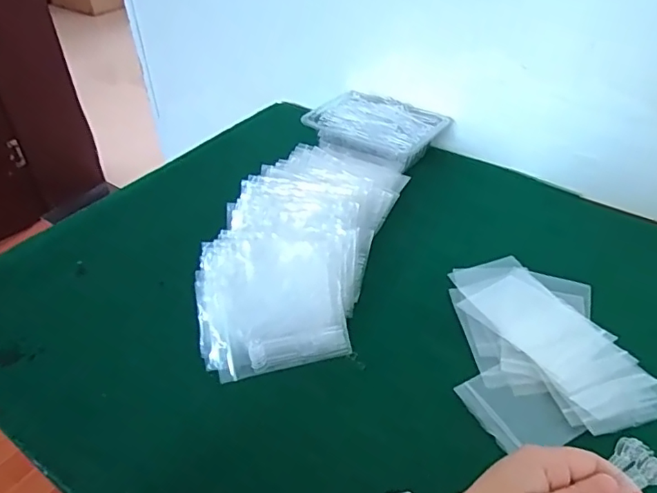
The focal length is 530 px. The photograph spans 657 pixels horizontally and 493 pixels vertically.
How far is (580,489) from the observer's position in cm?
31.5

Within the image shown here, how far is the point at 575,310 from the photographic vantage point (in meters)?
0.511

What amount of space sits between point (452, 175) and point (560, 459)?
62.0cm

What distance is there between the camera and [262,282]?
486 mm

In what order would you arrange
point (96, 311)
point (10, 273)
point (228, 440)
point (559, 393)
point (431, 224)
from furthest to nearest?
point (431, 224) → point (228, 440) → point (96, 311) → point (10, 273) → point (559, 393)

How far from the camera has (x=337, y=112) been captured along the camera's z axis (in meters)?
0.739

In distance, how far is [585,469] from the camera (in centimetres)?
32.4

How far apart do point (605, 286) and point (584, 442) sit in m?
0.521

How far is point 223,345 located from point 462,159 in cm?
57.6

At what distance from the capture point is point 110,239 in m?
0.661

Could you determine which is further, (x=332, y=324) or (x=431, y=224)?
(x=431, y=224)

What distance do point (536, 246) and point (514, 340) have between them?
469 millimetres

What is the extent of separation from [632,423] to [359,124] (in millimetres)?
470

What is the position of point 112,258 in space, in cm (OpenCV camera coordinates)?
(-27.4, 1.5, 67.0)

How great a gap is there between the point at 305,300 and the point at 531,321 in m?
0.214

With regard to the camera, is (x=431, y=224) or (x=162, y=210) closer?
(x=162, y=210)

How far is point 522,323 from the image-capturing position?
498 millimetres

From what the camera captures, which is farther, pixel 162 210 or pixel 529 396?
pixel 162 210

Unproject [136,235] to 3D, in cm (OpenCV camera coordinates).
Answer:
(-24.7, -1.4, 68.0)

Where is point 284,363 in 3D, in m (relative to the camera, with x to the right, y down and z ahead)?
(-0.040, 0.107, 0.484)

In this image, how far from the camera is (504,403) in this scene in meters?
0.447

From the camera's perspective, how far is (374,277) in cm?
88.4

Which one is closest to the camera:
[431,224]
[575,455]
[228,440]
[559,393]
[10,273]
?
[575,455]
